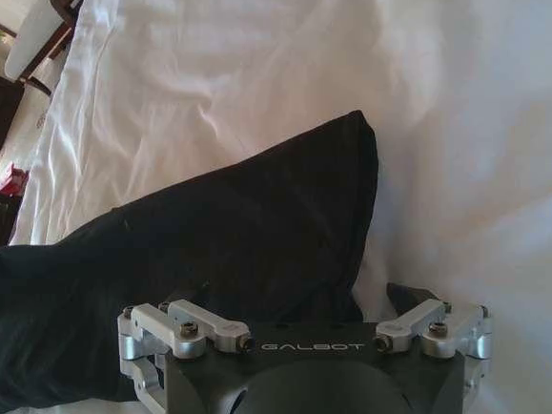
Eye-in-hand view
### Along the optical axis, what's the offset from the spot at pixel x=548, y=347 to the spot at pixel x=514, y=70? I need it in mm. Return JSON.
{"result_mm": 39}

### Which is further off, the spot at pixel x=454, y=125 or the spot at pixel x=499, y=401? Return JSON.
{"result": "spot at pixel x=454, y=125"}

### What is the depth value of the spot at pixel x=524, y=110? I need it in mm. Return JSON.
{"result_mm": 171}

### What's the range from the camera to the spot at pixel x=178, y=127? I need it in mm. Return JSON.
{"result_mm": 378}

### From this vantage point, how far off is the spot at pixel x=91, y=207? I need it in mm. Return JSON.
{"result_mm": 430}

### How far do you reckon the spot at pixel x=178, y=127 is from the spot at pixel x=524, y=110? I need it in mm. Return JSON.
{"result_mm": 300}

